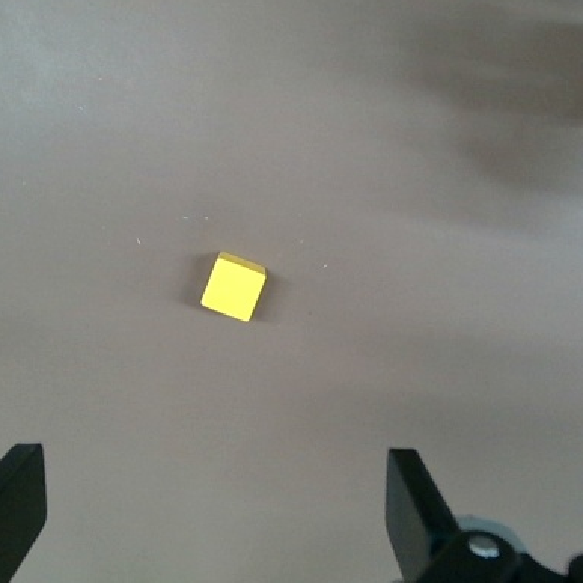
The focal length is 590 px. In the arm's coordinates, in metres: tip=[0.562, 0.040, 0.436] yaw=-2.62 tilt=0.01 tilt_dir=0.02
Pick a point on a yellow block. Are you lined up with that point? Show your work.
Yellow block: pixel (237, 279)
Where the gripper would land: (247, 267)
Offset right in the image ≈ -0.010 m
Offset up in the image ≈ -0.012 m
Image right, in the arm's axes = (cos(yaw), sin(yaw)) = (cos(-2.62), sin(-2.62)) = (-0.867, -0.498)
Image up, in the arm's axes = (-sin(yaw), cos(yaw)) = (0.498, -0.867)
Move = offset right * image right + offset up * image up = -0.010 * (-0.867, -0.498) + (-0.012) * (0.498, -0.867) = (0.003, 0.015) m
New position = tip + move = (0.562, 0.040) + (0.003, 0.015) = (0.565, 0.055) m
Distance to move = sqrt(0.003^2 + 0.015^2) = 0.015 m
Lined up (within 0.02 m)? 0.015 < 0.02, so yes
